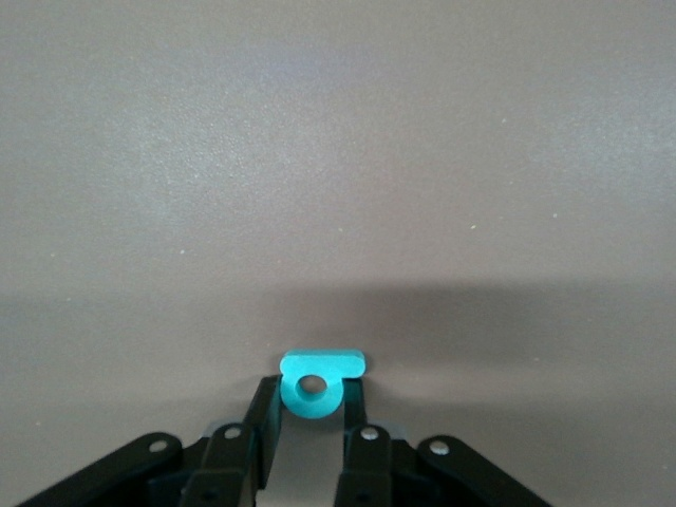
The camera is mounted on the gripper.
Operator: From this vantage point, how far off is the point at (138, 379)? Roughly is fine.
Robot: 6 inches
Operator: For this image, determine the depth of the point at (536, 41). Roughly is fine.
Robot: 6 inches
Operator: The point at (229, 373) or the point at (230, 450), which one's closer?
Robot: The point at (230, 450)
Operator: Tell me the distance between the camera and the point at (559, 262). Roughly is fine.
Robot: 6 inches
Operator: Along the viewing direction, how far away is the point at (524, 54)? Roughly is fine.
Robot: 6 inches
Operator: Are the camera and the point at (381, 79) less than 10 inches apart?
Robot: Yes
